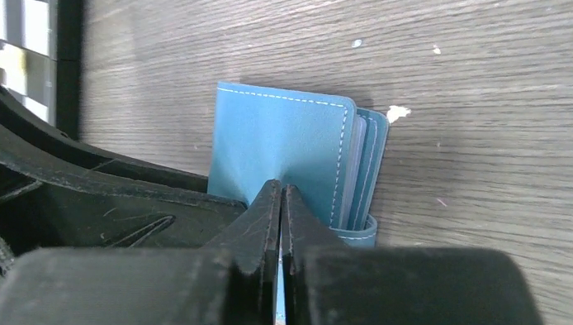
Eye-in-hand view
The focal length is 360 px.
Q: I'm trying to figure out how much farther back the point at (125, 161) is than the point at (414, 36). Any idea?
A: 3.3 cm.
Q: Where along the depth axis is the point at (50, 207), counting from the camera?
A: 12.5 cm.
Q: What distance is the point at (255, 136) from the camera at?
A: 15.6 cm.
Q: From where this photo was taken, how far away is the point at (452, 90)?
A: 12.6 cm.
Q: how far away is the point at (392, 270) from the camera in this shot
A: 3.4 cm.
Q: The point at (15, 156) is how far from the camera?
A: 11.0 cm.
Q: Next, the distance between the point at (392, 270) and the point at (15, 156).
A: 12.2 cm.
